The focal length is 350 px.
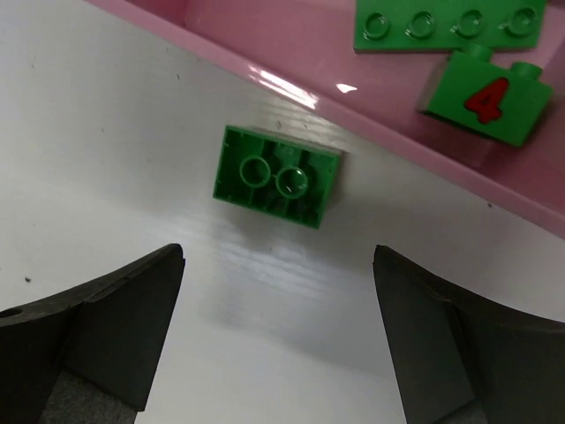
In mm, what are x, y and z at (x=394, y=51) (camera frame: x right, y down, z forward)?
(40, -61, 133)

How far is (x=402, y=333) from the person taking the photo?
0.365 ft

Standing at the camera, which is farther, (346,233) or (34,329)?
(346,233)

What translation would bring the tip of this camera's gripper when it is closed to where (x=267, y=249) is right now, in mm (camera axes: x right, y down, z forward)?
(-6, 1, 23)

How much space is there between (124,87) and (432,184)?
0.495ft

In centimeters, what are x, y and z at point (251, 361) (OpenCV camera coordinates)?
(-2.2, 8.5, 19.2)

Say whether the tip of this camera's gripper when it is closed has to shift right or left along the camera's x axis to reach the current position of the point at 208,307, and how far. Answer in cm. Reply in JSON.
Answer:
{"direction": "left", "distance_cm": 3.9}

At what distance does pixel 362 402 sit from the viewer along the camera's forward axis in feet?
0.601

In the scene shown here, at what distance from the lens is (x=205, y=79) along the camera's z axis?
15.8 cm

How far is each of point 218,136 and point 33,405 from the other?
0.121m

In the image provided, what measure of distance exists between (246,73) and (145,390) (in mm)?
104

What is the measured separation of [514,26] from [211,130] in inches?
4.94

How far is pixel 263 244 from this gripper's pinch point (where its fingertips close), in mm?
24

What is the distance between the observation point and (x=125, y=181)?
0.180 m

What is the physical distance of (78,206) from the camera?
191 mm

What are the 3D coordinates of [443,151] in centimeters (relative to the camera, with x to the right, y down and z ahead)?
(6.3, -2.4, 14.2)

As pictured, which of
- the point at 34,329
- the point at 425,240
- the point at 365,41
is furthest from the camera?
the point at 425,240

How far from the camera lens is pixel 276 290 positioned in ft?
0.580

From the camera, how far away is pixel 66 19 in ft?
0.541

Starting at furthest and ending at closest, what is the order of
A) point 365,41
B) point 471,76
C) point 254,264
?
point 254,264
point 365,41
point 471,76

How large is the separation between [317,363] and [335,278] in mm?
51

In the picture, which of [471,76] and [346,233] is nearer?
[471,76]

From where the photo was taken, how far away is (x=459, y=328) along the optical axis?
7.4 cm

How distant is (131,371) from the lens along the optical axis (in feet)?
0.335

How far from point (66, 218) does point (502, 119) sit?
0.705ft

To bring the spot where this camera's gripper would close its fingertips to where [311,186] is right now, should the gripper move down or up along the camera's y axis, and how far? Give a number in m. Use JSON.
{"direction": "up", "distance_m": 0.028}
